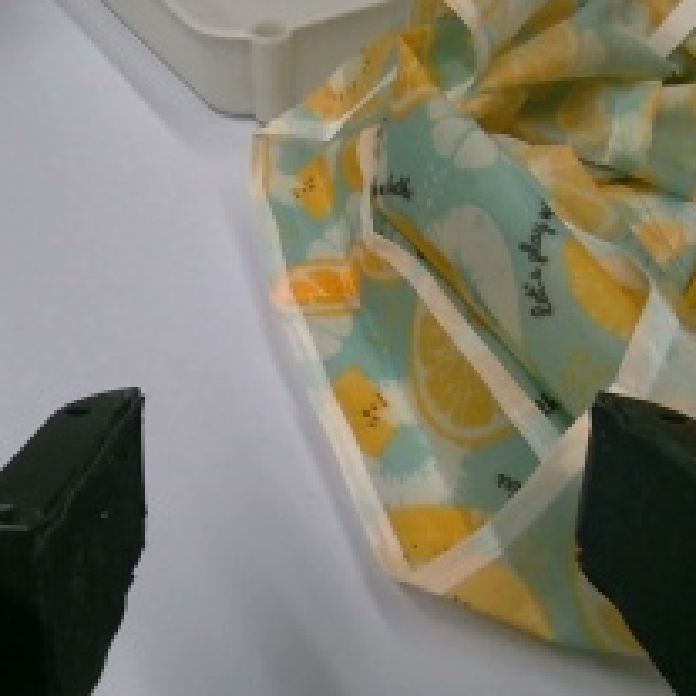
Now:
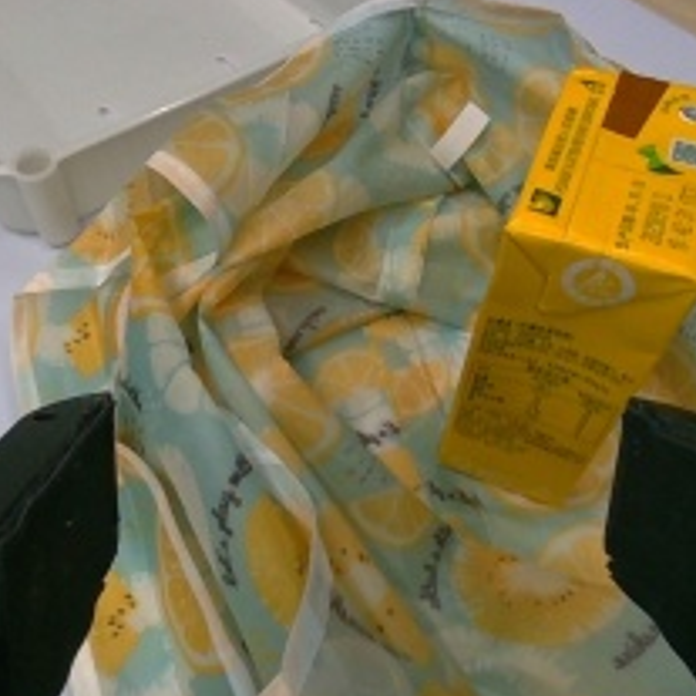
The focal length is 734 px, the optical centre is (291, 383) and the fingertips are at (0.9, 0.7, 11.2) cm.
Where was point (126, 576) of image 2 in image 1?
[373, 380]
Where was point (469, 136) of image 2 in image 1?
[692, 19]
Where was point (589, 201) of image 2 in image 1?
out of view
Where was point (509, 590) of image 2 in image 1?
out of view
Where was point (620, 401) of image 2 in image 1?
out of view
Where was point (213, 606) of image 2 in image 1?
[501, 367]
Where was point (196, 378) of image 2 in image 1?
[489, 140]
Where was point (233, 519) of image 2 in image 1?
[547, 246]
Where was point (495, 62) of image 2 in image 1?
out of view
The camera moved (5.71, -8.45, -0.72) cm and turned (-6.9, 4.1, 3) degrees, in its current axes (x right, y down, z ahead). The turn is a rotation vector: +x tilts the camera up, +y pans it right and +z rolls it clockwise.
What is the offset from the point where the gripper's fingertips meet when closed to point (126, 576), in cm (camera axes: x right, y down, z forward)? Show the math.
Same point in image 1: (373, 380)
Lens distortion: small
Without the rotation = (373, 380) rotated by (6.9, -4.1, -3) degrees = (318, 288)
Shift in y = 288 - 576 = -288 px
Pixels from centre = 288 - 383 = -95 px
Depth = (focal length × move down - pixels from centre × move ahead) / shift = (734 × (-8.45) - (-95) × (-0.72)) / (-288) = (-6202.3 - 68.4) / (-288) = -6270.7 / (-288) = 21.8 cm
Right of the camera = (x - centre x) × depth / focal length = (126 - 291) × 21.8 / 734 = -4.9 cm
Down from the camera = (y - centre y) × depth / focal length = (576 - 383) × 21.8 / 734 = 5.7 cm
From the fingertips = (right, down, depth) - fingertips = (-4.9, 5.7, 21.8) - (0.9, 0.7, 11.2) = (-5.8, 5.0, 10.6) cm
Would the fingertips close on that exact spot? no
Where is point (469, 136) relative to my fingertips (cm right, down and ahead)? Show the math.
Same point in image 1: (692, 19)
Lens distortion: small
Without the rotation = (692, 19) rotated by (6.9, -4.1, -3) degrees = (630, -103)
Shift in y = -103 - 136 = -239 px
Pixels from centre = -103 - 383 = -486 px
Depth = (focal length × move down - pixels from centre × move ahead) / shift = (734 × (-8.45) - (-486) × (-0.72)) / (-239) = (-6202.3 - 349.92) / (-239) = -6552.22 / (-239) = 27.4 cm
Right of the camera = (x - centre x) × depth / focal length = (469 - 291) × 27.4 / 734 = 6.6 cm
Down from the camera = (y - centre y) × depth / focal length = (136 - 383) × 27.4 / 734 = -9.2 cm
From the fingertips = (right, down, depth) - fingertips = (6.6, -9.2, 27.4) - (0.9, 0.7, 11.2) = (5.7, -9.9, 16.2) cm
Would the fingertips close on that exact spot? no
